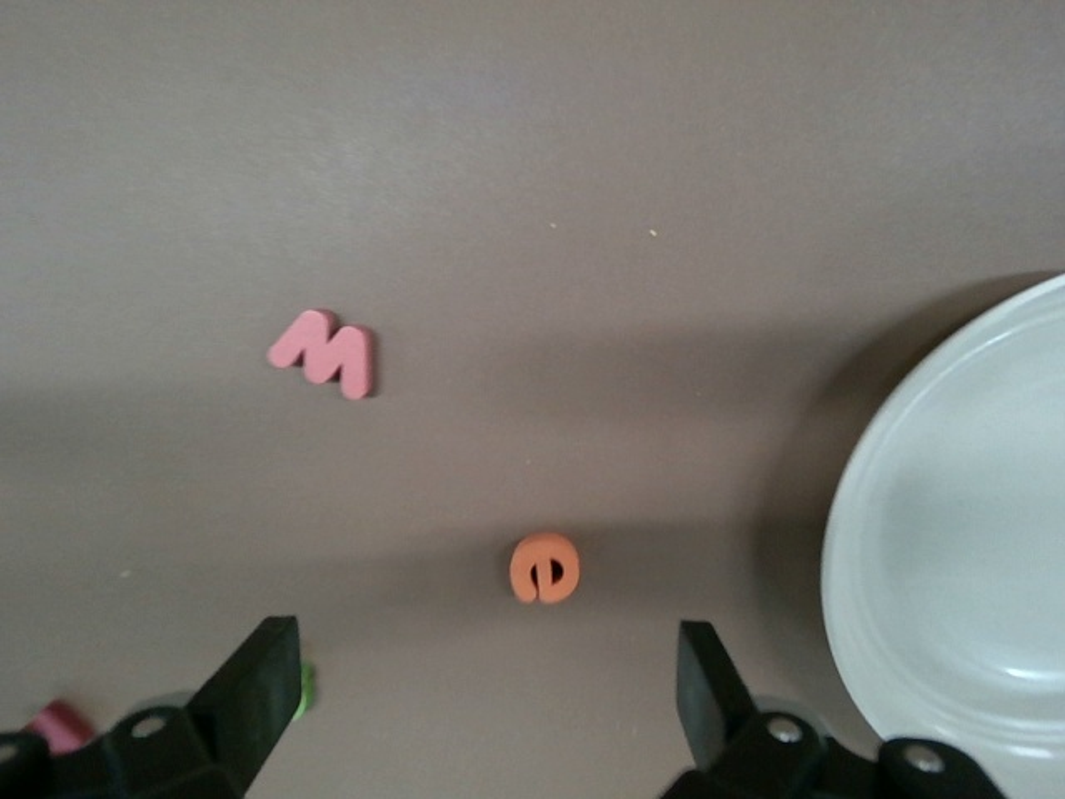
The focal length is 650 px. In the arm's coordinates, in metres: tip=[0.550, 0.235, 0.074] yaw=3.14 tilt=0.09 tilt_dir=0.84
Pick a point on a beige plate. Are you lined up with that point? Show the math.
Beige plate: at (982, 551)
Spot straight below the gripper: (518, 522)
Offset right in the picture ≈ 0.167 m
Offset up in the picture ≈ -0.008 m
Picture right, in the arm's axes = (cos(yaw), sin(yaw)) = (cos(3.14), sin(3.14)) = (-1.000, 0.002)
Picture up, in the arm's axes = (-sin(yaw), cos(yaw)) = (-0.002, -1.000)
Move = offset right × picture right + offset up × picture up = 0.167 × (-1.000, 0.002) + (-0.008) × (-0.002, -1.000) = (-0.167, 0.008) m
New position = tip + move = (0.550, 0.235) + (-0.167, 0.008) = (0.383, 0.243) m
Length of the move = √((-0.167)² + 0.008²) = 0.167 m
Lined up (within 0.02 m)? 0.167 ≥ 0.02, so no
